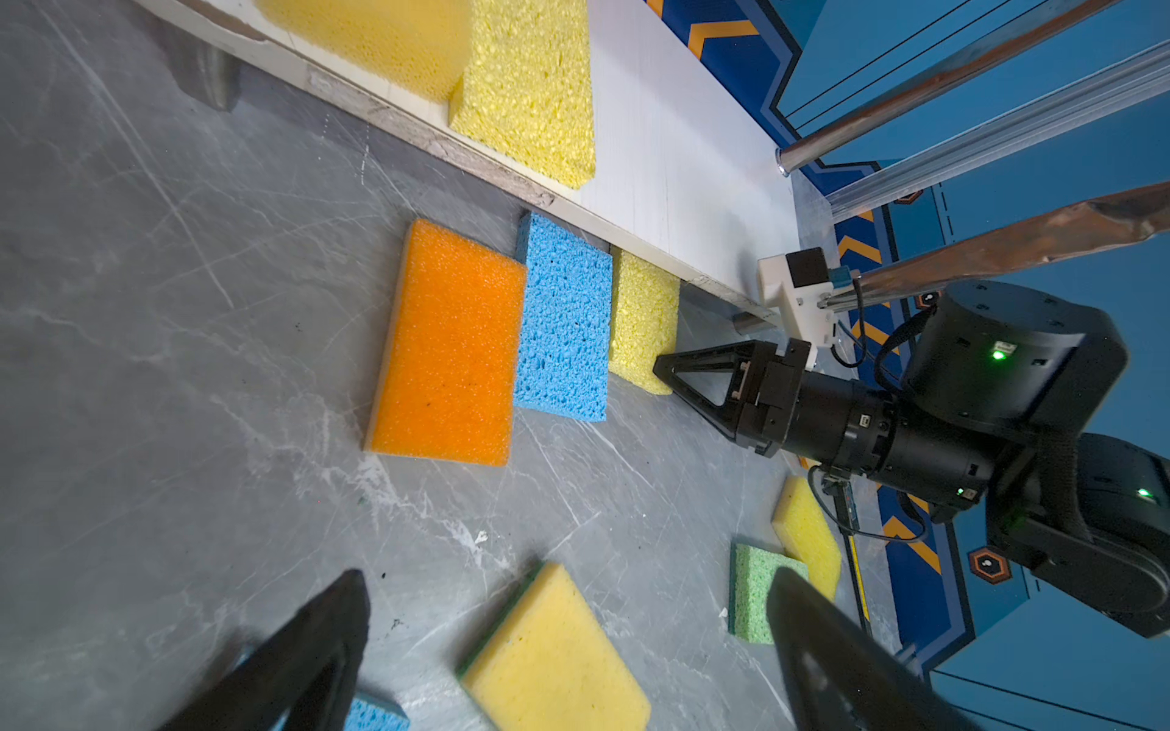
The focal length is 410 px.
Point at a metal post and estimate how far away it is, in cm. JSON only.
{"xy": [818, 141], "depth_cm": 41.6}
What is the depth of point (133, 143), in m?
0.165
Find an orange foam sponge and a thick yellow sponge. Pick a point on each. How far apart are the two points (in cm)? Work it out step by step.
Orange foam sponge: at (440, 415), depth: about 20.5 cm
Thick yellow sponge: at (521, 100), depth: about 19.4 cm
Difference in the image plane: about 14.7 cm
Depth difference = 20.5 - 19.4 = 1.1 cm
Distance = sqrt(difference in the image plane^2 + depth difference^2) = sqrt(14.7^2 + 1.1^2) = 14.7 cm
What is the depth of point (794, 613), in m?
0.086
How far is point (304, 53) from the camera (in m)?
0.150
